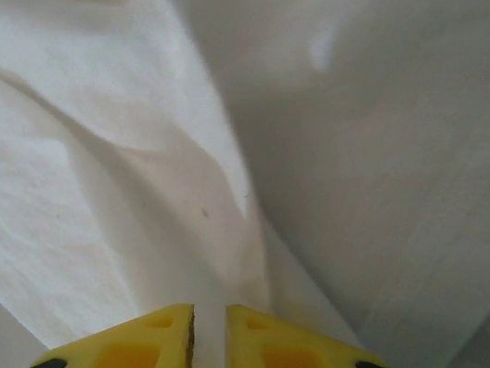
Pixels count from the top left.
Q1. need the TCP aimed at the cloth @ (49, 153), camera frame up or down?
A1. up

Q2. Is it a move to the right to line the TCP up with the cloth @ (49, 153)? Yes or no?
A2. no

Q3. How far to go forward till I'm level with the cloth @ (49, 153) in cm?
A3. 6.9 centimetres

